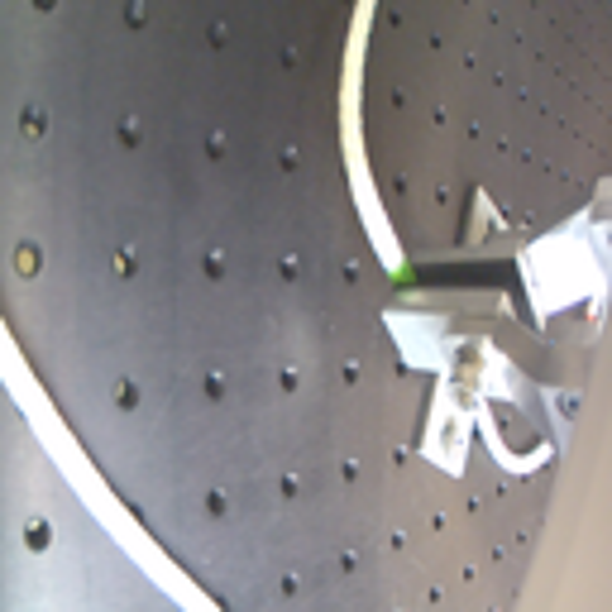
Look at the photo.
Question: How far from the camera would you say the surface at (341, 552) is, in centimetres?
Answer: About 15.8cm from the camera.

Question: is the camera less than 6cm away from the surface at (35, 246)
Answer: no

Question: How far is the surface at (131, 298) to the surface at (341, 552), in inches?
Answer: Just about 3.6in.

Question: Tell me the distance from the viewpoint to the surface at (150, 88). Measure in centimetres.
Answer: 12.2cm or so.

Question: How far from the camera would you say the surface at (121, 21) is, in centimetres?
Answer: 11.7cm.

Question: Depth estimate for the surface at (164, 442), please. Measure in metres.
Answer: 0.124m or so.

